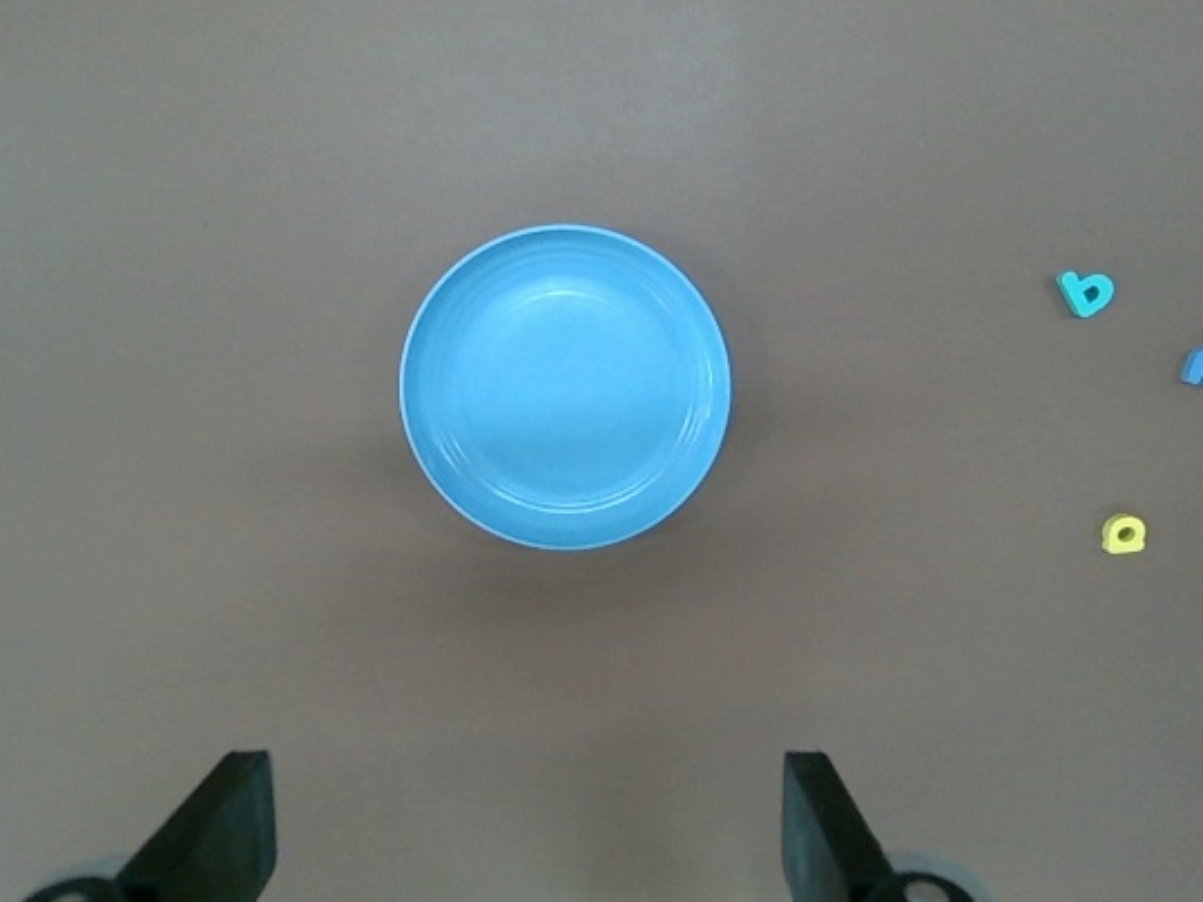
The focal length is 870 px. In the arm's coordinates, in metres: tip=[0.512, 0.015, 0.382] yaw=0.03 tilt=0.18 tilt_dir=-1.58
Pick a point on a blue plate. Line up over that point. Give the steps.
Blue plate: at (565, 378)
Where the gripper would land: (572, 379)
Error right in the picture ≈ -0.004 m
Error up in the picture ≈ 0.000 m
Picture right, in the arm's axes = (cos(yaw), sin(yaw)) = (cos(0.03), sin(0.03)) = (1.000, 0.030)
Picture up, in the arm's axes = (-sin(yaw), cos(yaw)) = (-0.030, 1.000)
Move = error right × picture right + error up × picture up = -0.004 × (1.000, 0.030) + 0.000 × (-0.030, 1.000) = (-0.004, 0.000) m
Goal = tip + move = (0.512, 0.015) + (-0.004, 0.000) = (0.508, 0.015) m
Length of the move = √((-0.004)² + 0.000²) = 0.004 m
Lined up before moving (within 0.02 m)? 0.004 < 0.02, so yes
